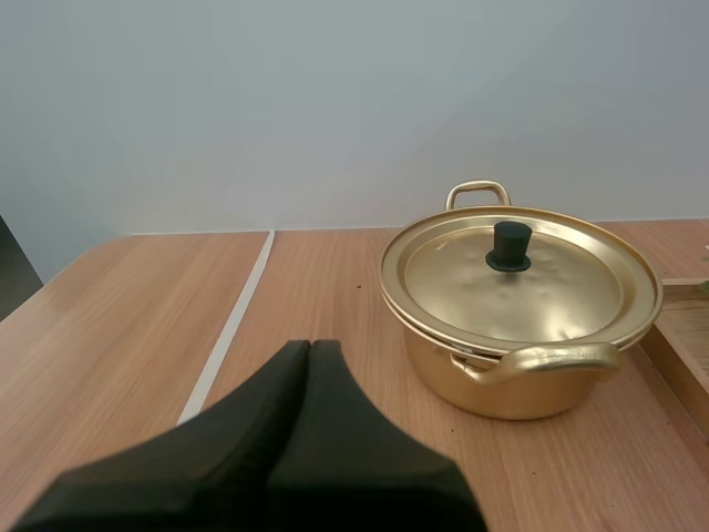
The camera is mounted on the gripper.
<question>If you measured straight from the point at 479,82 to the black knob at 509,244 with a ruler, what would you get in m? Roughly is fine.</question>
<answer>0.22 meters.</answer>
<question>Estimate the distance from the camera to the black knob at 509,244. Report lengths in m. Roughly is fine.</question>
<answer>0.26 meters.</answer>
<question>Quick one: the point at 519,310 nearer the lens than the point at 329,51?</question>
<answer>Yes.</answer>
